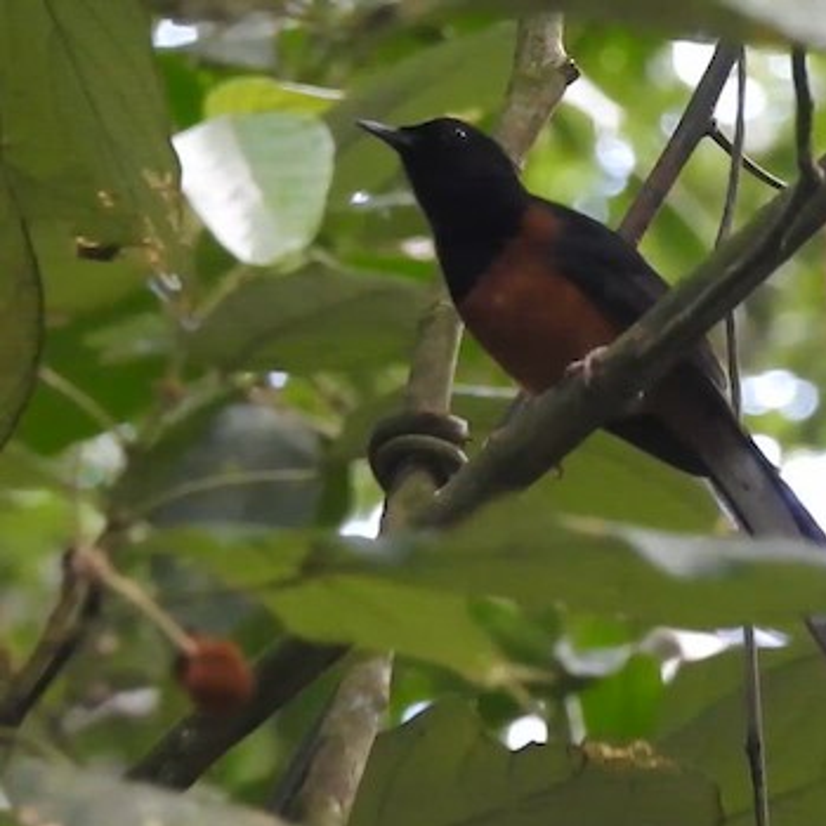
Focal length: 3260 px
Straight-line distance, the broad leaf near <310, 322> to the large green leaf near <558, 569>: 42 cm.
The depth of the broad leaf near <310, 322> is 110 cm.
A string stretched from the spot at <175, 466> to the spot at <558, 282> would measure 34 cm.
In the real scene, the spot at <789, 669> and the spot at <565, 676> are separated by 27 cm, point to point.
From the lens, the large green leaf near <558, 569> is about 70 cm away.
